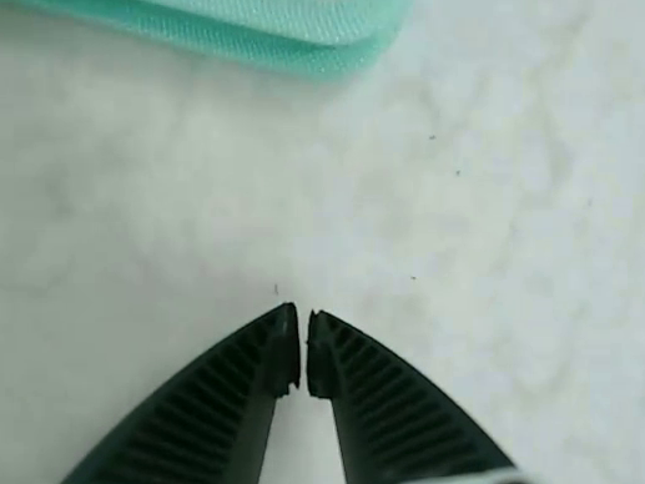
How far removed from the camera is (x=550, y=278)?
17.5cm

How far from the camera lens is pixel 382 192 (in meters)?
0.171

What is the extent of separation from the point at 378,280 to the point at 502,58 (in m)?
0.083

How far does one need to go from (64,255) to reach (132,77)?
0.176 ft

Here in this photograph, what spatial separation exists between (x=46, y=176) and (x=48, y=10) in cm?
4.8

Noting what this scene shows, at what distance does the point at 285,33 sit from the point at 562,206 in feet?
0.330

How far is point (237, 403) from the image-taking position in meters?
0.104

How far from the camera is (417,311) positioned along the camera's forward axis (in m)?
0.167

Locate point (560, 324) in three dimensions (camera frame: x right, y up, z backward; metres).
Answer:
(0.075, -0.026, -0.173)

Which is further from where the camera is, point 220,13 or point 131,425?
point 220,13

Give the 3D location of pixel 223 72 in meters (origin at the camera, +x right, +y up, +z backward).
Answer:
(-0.029, 0.050, -0.168)

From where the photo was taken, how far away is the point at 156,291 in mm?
157

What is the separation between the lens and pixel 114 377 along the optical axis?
0.153 meters

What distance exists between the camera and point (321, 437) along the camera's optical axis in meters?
0.153

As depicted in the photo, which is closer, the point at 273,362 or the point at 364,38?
the point at 273,362

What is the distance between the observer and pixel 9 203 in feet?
0.519

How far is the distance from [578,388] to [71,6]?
0.612 ft

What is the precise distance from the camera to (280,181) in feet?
0.543

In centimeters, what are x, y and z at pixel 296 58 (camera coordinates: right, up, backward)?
(-0.8, 5.4, -16.6)
